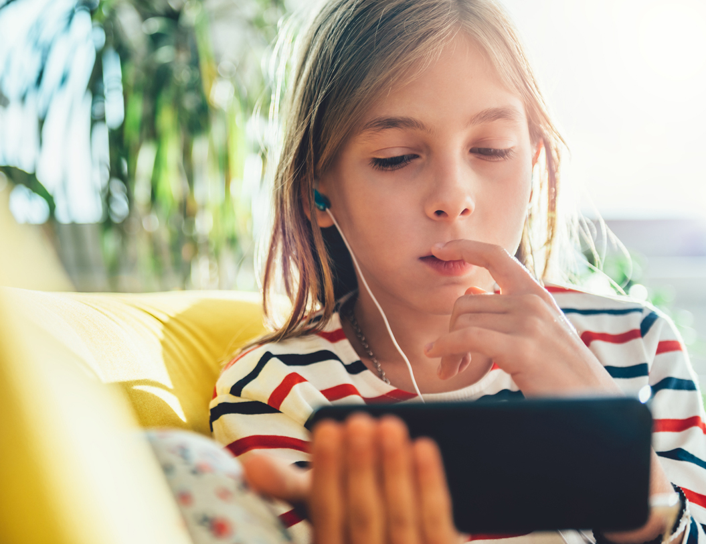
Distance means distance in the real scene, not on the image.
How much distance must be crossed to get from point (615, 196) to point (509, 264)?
166 cm

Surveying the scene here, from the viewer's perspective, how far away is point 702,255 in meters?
2.31

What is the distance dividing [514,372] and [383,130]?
312 mm

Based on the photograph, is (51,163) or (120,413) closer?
(120,413)

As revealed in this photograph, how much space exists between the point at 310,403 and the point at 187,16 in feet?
4.92

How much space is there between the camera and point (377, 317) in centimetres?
79

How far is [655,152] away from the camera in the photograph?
195 centimetres

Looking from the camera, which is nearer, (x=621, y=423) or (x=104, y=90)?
(x=621, y=423)

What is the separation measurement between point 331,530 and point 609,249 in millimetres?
2026

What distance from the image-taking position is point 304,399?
0.63m

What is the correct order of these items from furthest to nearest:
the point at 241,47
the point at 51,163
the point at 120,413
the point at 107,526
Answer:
the point at 241,47, the point at 51,163, the point at 120,413, the point at 107,526

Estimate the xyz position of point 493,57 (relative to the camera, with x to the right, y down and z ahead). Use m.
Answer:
(0.17, -0.26, 0.65)

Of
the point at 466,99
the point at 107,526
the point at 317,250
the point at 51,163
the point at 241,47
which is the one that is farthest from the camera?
the point at 241,47

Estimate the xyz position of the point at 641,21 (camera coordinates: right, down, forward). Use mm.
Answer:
(1039, -902, 1887)

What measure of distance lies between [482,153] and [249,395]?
41cm

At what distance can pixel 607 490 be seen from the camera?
0.83 ft

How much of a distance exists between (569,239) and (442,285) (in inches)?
19.5

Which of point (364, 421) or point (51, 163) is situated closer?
point (364, 421)

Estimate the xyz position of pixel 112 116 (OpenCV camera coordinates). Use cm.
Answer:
(-72, -46, 157)

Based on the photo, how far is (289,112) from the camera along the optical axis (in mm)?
812

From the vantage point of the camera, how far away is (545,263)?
911 mm

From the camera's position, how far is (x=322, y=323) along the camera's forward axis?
2.58 feet

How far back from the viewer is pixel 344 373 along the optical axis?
0.69 metres
